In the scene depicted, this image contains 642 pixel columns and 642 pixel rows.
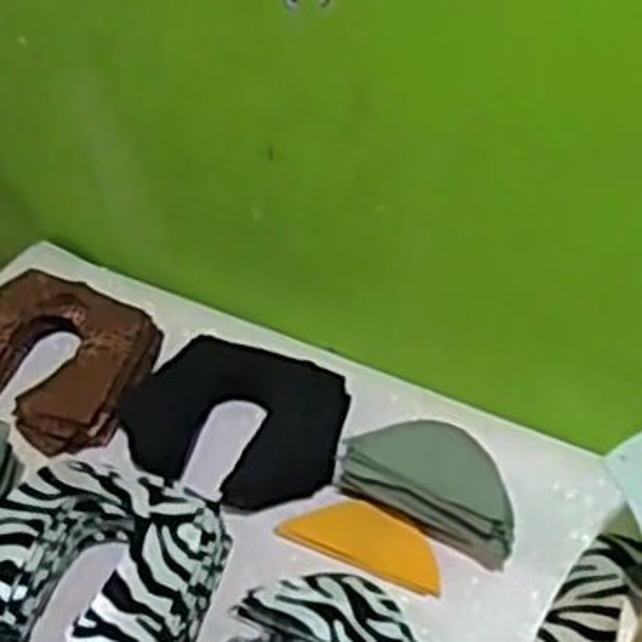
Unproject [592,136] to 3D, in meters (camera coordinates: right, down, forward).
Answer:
(0.152, -0.103, 0.625)

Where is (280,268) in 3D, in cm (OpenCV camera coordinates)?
(-3.1, -4.0, 84.3)

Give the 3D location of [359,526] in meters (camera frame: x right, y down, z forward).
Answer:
(0.025, 0.136, 0.725)

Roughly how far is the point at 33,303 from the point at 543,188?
42.5 cm

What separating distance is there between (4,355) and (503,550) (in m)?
0.411

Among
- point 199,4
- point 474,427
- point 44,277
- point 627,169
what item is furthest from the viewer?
point 44,277

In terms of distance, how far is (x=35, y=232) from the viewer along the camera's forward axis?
97.7 cm

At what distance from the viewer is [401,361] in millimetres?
822

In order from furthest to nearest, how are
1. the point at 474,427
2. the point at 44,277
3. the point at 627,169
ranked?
the point at 44,277 → the point at 474,427 → the point at 627,169

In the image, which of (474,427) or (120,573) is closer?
(120,573)

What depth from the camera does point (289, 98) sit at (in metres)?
0.707

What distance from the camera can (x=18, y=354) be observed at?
853mm

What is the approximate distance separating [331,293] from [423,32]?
9.74 inches

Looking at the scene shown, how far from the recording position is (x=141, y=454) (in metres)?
0.786

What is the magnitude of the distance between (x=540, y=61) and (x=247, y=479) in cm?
33.0

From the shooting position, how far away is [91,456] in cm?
78.0

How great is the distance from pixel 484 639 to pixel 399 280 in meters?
0.251

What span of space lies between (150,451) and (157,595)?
0.530 ft

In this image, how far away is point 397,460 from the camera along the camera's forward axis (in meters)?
0.719

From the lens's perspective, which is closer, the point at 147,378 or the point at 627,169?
the point at 627,169

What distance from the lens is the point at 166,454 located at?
2.583 feet

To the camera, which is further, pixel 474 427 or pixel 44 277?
pixel 44 277

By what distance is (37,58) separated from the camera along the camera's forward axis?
32.57 inches
